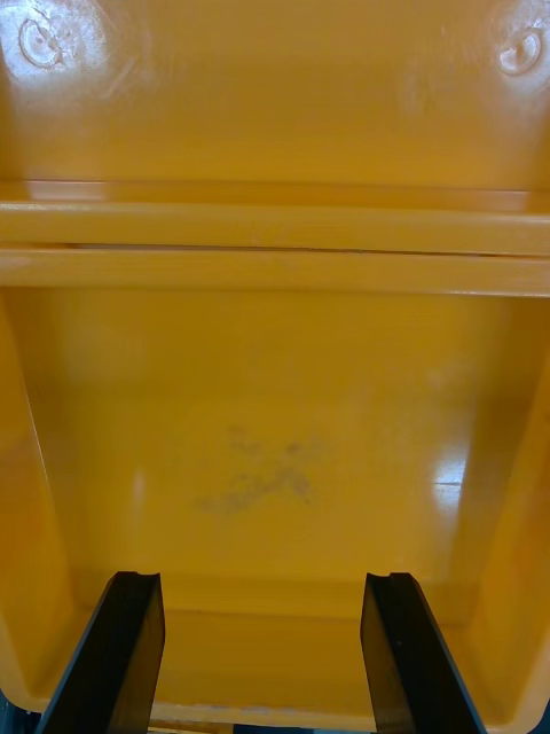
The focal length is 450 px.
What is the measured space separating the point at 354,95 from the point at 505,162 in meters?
0.08

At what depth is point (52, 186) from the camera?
0.22 m

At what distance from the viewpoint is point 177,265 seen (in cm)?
17.1

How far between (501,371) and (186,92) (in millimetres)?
217

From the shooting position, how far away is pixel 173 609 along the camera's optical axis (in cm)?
34.4

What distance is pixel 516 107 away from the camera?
200mm

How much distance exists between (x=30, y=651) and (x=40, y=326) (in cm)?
21.0

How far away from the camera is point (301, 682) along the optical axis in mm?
305

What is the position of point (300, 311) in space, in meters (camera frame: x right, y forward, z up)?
(0.019, 0.243, 0.030)

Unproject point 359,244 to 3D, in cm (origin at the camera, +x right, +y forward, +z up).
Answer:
(3.5, 16.6, 4.5)

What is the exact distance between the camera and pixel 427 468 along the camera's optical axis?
0.928 feet

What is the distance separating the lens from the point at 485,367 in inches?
9.98

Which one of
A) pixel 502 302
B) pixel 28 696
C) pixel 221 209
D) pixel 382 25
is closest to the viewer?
pixel 221 209

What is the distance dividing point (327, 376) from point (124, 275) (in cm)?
13.0

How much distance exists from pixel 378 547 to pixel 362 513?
3.4cm

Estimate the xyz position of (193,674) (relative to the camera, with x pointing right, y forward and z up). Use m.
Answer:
(-0.049, 0.306, -0.211)

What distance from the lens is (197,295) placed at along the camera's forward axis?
0.24 metres

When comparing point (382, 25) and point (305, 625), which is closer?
point (382, 25)

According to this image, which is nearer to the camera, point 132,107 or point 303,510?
point 132,107

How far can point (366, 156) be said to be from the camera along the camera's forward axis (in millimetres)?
210

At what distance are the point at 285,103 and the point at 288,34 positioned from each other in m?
0.03

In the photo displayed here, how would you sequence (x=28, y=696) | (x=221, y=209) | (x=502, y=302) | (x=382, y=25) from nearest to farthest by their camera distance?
(x=221, y=209)
(x=382, y=25)
(x=502, y=302)
(x=28, y=696)
